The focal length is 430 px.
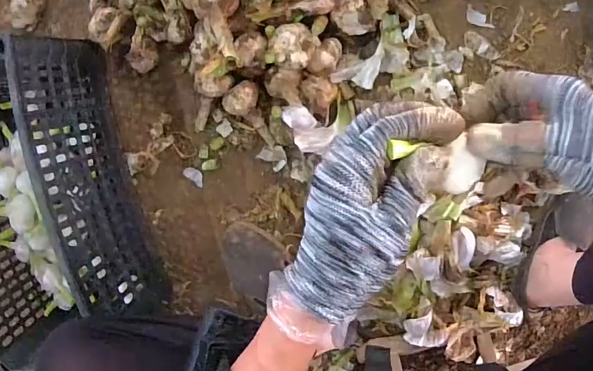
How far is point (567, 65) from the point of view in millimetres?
529

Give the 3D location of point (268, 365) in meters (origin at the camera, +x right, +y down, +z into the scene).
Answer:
(-0.023, 0.110, 0.254)

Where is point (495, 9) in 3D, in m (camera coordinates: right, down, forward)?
(0.274, -0.262, 0.544)

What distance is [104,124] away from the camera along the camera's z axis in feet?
2.177

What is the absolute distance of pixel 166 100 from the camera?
26.46 inches

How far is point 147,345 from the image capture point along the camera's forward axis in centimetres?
35.0

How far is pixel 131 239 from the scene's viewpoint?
2.153 feet

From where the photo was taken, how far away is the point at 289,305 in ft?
0.809

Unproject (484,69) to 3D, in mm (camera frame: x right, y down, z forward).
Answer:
(261, -168, 559)

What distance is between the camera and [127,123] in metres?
0.675

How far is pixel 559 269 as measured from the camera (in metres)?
0.497

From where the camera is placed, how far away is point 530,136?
0.214 meters
